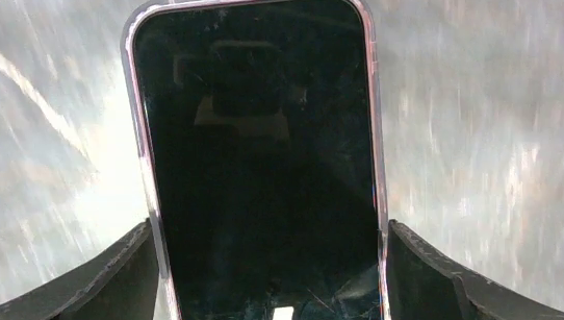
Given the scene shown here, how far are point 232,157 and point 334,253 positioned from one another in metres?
0.045

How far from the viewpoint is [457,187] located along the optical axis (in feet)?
0.536

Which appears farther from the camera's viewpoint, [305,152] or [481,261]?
[481,261]

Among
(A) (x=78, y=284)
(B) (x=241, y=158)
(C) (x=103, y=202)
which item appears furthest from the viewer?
(C) (x=103, y=202)

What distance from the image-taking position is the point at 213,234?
5.47 inches

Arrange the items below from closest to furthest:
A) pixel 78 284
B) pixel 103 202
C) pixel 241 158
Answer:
pixel 78 284 → pixel 241 158 → pixel 103 202

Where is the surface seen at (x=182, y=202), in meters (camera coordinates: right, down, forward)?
(-0.030, 0.013, 0.137)

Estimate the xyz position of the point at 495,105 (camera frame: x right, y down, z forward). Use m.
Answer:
(0.075, -0.019, 0.158)

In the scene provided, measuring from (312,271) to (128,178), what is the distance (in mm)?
71

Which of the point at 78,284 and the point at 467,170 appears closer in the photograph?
the point at 78,284

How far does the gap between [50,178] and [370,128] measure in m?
0.110

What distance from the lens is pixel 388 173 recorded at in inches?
6.34

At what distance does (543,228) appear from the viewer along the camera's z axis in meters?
0.169

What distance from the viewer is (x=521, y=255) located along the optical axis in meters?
0.171

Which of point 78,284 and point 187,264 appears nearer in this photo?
point 78,284

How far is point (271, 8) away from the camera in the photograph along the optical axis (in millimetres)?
131

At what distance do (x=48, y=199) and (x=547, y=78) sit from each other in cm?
18.0

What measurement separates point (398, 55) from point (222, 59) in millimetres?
60

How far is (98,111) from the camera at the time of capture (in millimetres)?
151

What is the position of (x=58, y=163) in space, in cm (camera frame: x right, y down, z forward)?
(-7.7, 0.1, 15.5)

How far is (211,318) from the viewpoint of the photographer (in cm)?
14.2

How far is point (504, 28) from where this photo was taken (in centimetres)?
15.2

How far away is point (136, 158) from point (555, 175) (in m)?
0.151
